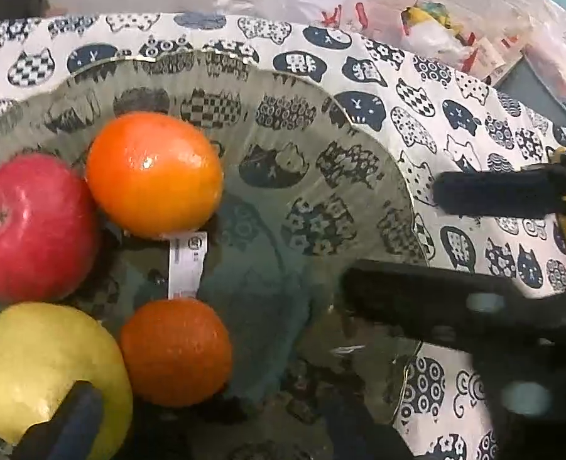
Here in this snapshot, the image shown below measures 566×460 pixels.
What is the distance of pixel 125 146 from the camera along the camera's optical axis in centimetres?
15.1

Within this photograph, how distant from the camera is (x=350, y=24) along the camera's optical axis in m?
0.66

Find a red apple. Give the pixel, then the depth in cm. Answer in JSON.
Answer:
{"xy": [29, 228], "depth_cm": 13.5}

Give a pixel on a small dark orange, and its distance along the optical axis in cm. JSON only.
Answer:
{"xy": [176, 352], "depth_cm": 13.6}

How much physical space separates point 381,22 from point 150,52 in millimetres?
610

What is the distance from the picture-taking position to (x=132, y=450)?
0.15 m

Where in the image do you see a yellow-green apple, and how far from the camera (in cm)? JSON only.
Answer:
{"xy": [38, 371], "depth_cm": 10.0}

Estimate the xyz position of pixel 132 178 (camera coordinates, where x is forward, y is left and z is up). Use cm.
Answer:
(15.0, 6.1, 2.3)

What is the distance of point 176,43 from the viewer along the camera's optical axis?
25.5 centimetres

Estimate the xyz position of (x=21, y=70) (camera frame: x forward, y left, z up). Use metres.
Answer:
(0.229, 0.191, 0.133)

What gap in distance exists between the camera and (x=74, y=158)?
21.1 centimetres

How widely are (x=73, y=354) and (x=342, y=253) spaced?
5.61 inches

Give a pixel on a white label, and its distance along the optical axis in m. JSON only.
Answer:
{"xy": [188, 264], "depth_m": 0.197}

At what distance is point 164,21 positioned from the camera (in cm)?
25.8

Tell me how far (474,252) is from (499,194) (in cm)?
12.7

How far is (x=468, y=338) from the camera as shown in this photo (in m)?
0.08

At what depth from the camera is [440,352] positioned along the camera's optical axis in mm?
195

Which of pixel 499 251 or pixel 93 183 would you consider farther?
pixel 499 251

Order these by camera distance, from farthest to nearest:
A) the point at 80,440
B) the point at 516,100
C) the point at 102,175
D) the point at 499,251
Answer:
the point at 516,100, the point at 499,251, the point at 102,175, the point at 80,440

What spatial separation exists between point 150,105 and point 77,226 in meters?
0.10

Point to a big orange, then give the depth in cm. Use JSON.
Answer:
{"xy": [155, 173], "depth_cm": 15.3}

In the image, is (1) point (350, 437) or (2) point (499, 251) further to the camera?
(2) point (499, 251)
